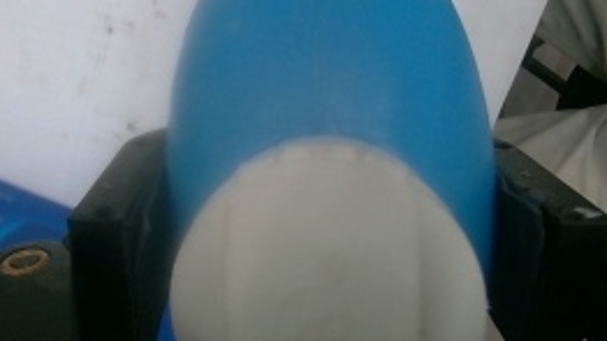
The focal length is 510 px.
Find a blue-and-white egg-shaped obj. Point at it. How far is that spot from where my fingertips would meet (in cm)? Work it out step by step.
Where the fingertips would meet: pixel (310, 182), depth ≈ 11.4 cm
Blue-and-white egg-shaped obj: pixel (332, 168), depth ≈ 6.2 cm
Ahead = object depth − fingertip depth = 6.2 − 11.4 = -5.2 cm
Right of the fingertips ≈ -0.2 cm
Down from the fingertips ≈ -0.5 cm
Straight-line distance = √(ahead² + right² + down²) = √((-5.2)² + (-0.2)² + (-0.5)²) = 5.2 cm
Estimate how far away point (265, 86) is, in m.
0.073
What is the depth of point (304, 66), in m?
0.073
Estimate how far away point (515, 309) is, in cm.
7.9
